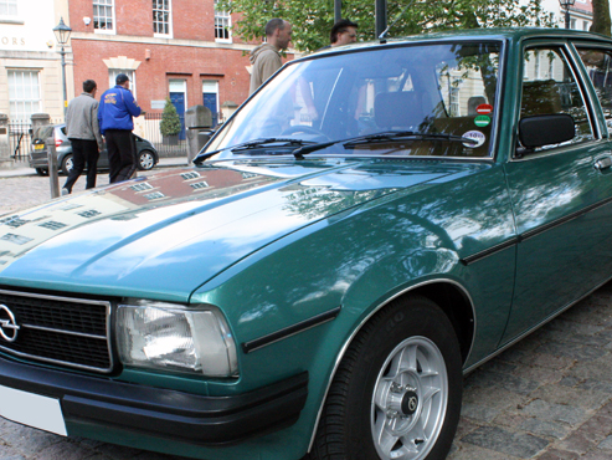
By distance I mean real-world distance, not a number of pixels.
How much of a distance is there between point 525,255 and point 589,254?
0.77m

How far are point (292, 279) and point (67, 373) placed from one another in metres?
0.77

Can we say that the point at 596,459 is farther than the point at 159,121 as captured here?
No

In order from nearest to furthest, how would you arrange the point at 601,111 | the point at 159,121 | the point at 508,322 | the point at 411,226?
1. the point at 411,226
2. the point at 508,322
3. the point at 601,111
4. the point at 159,121

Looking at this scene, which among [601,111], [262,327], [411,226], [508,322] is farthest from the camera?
[601,111]

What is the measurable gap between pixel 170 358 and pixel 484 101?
74.8 inches

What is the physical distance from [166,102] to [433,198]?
2712cm

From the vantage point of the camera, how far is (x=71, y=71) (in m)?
26.9

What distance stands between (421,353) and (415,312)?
0.22m

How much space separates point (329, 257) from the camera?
216 cm

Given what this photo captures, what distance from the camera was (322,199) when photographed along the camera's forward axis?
8.33 ft

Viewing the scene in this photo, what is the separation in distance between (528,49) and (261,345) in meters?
2.27

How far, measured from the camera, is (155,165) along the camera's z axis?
22.5 meters

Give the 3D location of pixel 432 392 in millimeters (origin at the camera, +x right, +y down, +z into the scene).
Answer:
(460, 588, 2530)

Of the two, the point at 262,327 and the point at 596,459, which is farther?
the point at 596,459

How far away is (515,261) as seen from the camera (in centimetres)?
289

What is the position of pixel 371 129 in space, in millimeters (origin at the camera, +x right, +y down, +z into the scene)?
(310, -470, 3308)

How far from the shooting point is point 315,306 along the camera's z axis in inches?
81.3

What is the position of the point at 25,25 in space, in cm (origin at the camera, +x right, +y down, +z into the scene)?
(-1010, -735, 2555)

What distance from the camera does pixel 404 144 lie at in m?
3.17

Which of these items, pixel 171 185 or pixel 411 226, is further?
pixel 171 185

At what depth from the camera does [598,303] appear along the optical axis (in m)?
4.66

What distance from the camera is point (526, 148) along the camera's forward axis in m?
3.15
